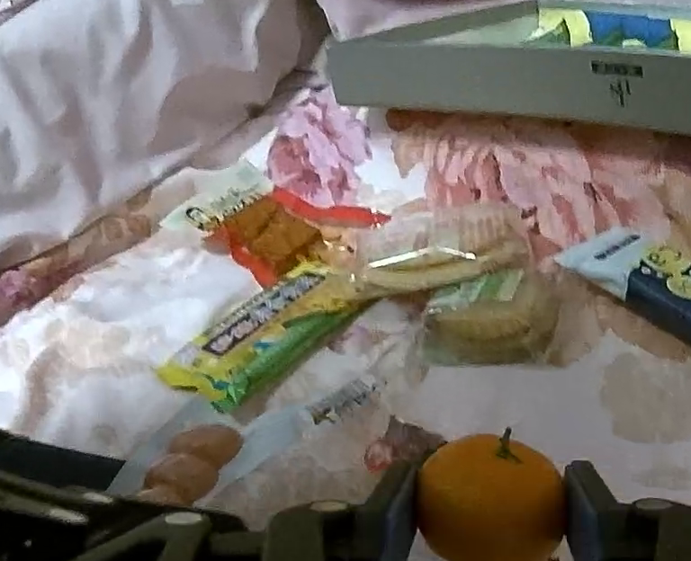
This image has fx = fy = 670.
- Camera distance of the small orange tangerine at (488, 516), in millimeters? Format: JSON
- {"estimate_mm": 118}
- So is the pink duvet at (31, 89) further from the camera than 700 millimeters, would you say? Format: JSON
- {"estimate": false}
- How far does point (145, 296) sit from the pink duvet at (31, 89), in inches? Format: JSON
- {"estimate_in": 7}
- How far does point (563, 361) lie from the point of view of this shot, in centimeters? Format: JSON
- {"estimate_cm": 26}
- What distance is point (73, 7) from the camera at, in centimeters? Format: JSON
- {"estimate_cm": 42}
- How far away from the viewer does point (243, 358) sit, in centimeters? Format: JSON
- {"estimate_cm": 29}
